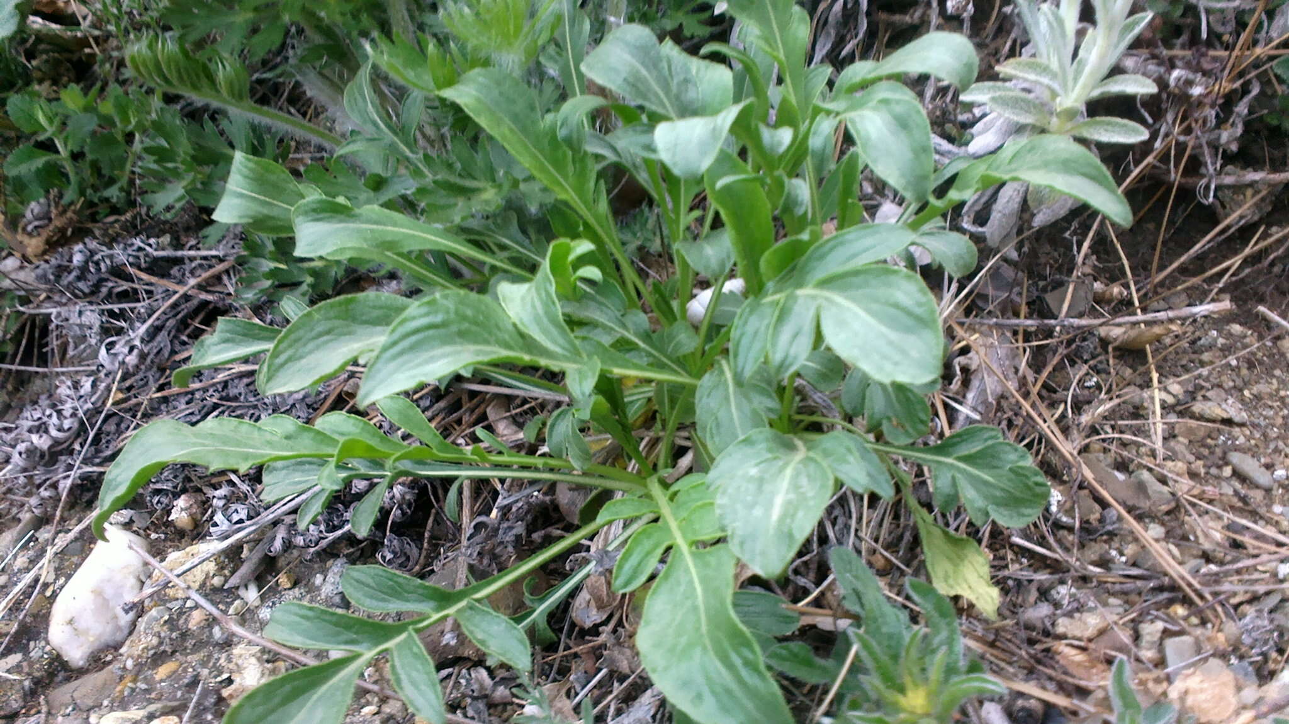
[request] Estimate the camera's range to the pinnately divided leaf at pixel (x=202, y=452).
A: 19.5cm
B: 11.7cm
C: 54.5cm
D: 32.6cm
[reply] D
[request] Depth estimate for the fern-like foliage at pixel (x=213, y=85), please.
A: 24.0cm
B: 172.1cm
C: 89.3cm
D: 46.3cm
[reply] D
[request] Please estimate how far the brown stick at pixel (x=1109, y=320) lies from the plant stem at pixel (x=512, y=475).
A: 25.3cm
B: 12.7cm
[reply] A
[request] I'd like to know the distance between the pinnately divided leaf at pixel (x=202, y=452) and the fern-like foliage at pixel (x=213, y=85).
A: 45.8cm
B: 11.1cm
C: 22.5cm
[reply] C
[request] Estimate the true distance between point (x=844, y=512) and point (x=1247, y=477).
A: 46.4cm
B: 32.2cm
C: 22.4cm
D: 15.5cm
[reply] D
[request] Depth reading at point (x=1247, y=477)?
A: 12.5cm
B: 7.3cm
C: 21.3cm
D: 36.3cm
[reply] D
